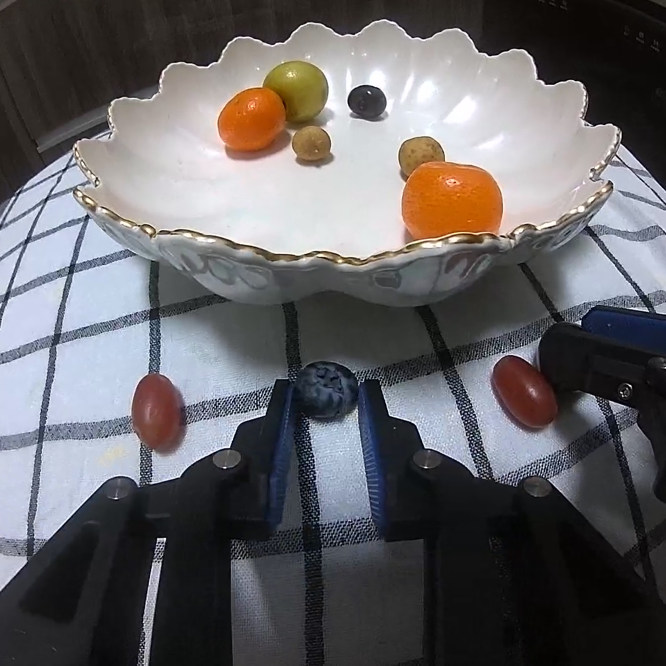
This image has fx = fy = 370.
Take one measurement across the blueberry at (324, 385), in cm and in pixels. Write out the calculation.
Actual size ≈ 2.0 cm
Edges: (324, 361), (324, 418)
Size in the image = 418 − 361 = 57 px
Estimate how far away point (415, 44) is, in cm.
23.3
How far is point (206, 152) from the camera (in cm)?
22.3
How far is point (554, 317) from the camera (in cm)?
13.8
